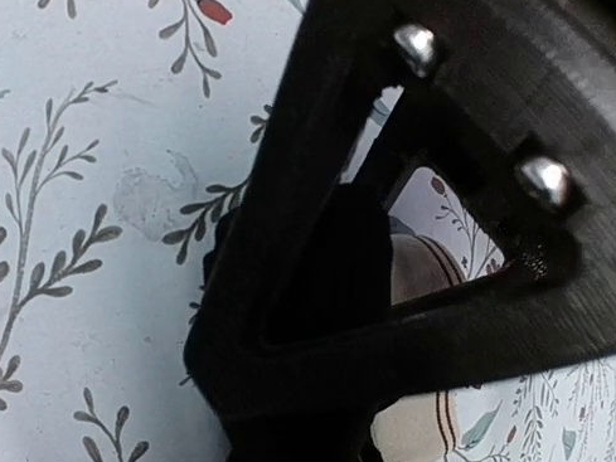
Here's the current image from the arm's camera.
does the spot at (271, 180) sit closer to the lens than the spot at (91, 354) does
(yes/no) yes
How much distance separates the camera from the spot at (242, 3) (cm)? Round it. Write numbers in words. twelve centimetres
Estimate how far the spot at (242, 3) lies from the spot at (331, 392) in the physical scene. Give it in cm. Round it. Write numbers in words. eleven centimetres
